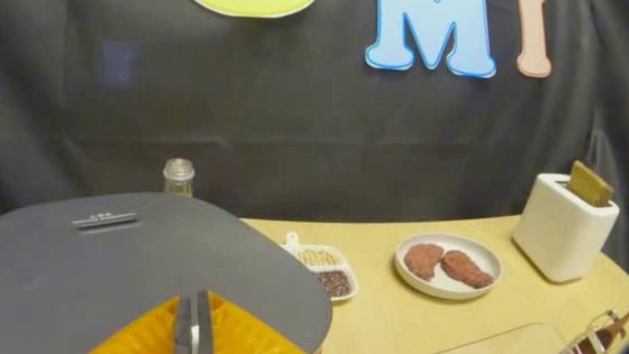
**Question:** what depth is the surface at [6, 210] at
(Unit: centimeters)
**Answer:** Around 61.0 cm

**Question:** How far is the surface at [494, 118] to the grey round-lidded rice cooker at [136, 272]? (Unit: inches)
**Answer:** Around 37.4 in

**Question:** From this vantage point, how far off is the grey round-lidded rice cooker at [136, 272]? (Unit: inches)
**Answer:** Around 7.2 in

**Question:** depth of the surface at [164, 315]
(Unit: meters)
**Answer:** Around 0.125 m

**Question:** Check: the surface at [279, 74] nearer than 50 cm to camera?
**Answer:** Nope

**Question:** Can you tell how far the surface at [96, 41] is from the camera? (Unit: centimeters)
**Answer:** Around 54.8 cm

